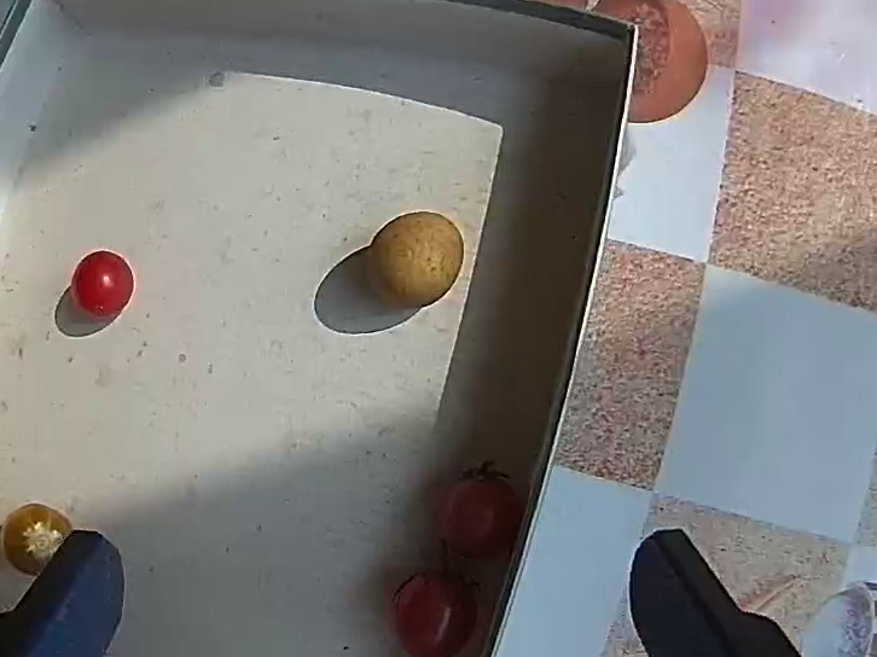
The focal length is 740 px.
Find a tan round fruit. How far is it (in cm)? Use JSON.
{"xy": [416, 257], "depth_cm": 19.2}
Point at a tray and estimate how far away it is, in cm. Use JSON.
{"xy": [268, 437], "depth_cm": 21.4}
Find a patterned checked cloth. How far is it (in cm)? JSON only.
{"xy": [778, 394], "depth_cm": 18.8}
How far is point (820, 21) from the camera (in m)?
0.20
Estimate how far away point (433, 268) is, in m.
0.19
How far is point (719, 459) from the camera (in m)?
0.19
